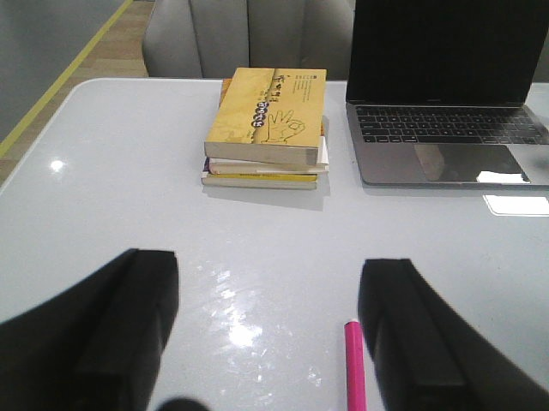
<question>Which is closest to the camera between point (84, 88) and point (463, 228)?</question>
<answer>point (463, 228)</answer>
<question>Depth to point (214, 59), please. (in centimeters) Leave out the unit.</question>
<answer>101.8</answer>
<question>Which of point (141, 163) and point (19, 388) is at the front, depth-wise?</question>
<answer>point (19, 388)</answer>
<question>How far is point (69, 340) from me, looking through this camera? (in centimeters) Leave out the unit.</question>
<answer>7.3</answer>
